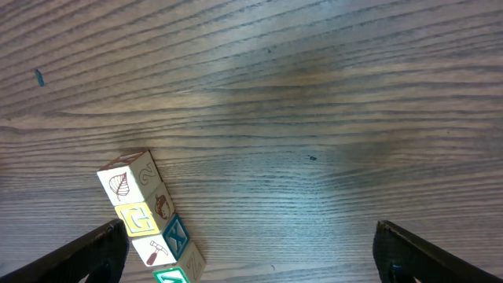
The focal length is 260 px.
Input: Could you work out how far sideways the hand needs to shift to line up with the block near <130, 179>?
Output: Best guess: 8.7 cm to the left.
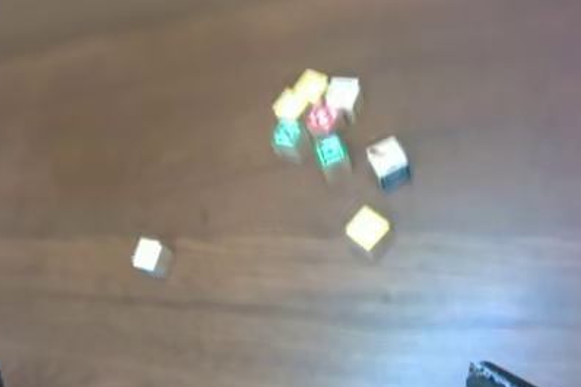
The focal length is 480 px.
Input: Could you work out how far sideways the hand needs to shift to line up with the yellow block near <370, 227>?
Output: Best guess: 12.4 cm to the right.
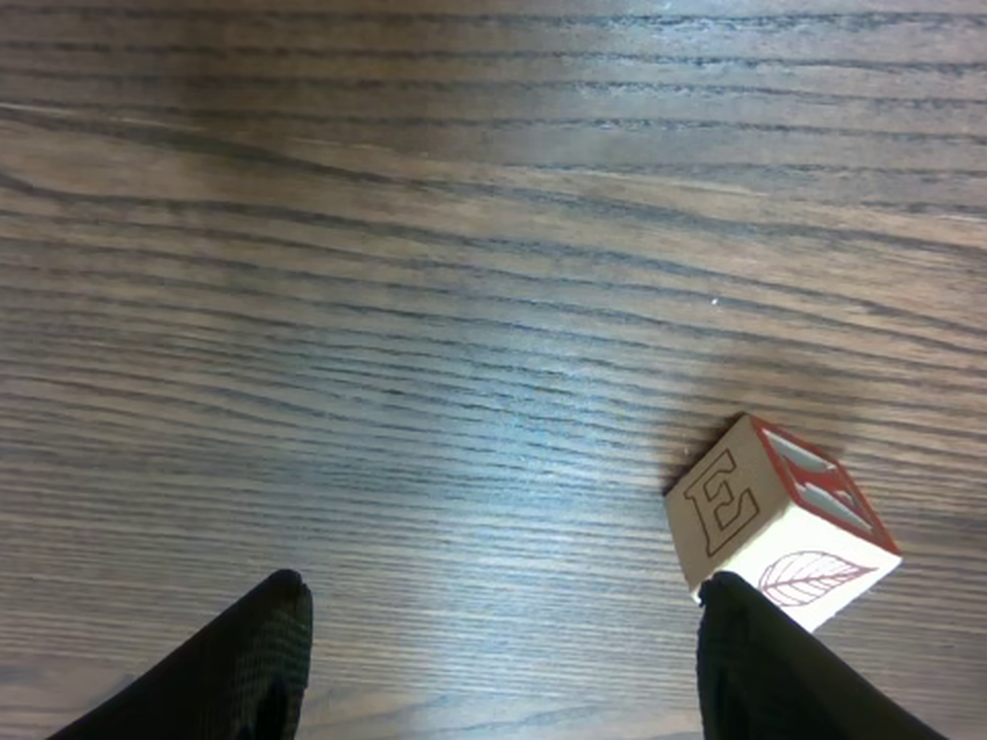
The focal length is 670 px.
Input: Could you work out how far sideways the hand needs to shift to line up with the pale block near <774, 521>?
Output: Best guess: 5.3 cm to the right.
